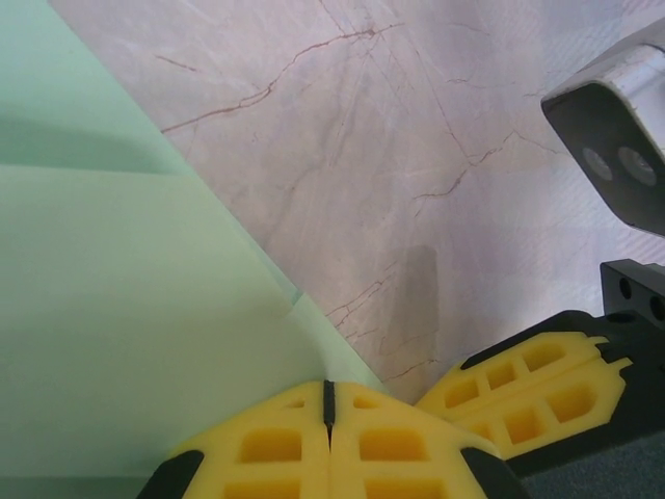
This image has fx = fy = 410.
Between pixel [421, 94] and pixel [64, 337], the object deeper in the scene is pixel [421, 94].
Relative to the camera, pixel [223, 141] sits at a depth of 8 centimetres.
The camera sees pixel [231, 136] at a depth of 8 centimetres.
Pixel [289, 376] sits 9 centimetres from the camera.
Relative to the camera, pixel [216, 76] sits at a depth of 7 centimetres.
